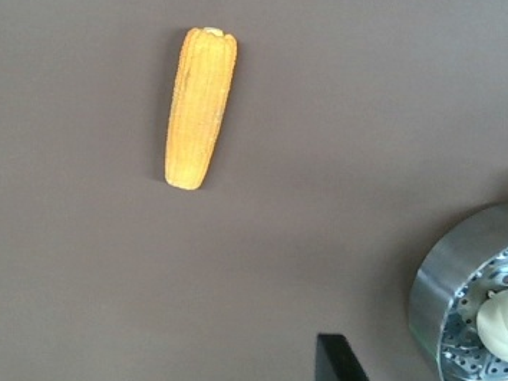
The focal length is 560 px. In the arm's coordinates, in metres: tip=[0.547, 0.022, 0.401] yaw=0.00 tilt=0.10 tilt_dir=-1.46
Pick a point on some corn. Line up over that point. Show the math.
Corn: pixel (208, 51)
Going straight down, the gripper lands at: (174, 121)
Gap right in the image ~ 0.032 m
Gap up in the image ~ 0.067 m
Image right, in the arm's axes = (cos(yaw), sin(yaw)) = (cos(0.00), sin(0.00)) = (1.000, 0.000)
Image up, in the arm's axes = (-sin(yaw), cos(yaw)) = (0.000, 1.000)
Move = gap right * image right + gap up * image up = 0.032 * (1.000, 0.000) + 0.067 * (0.000, 1.000) = (0.032, 0.067) m
Goal = tip + move = (0.547, 0.022) + (0.032, 0.067) = (0.579, 0.089) m
Distance to move = sqrt(0.032**2 + 0.067**2) = 0.074 m
Lined up to begin with (within 0.02 m)? 0.074 >= 0.02, so no
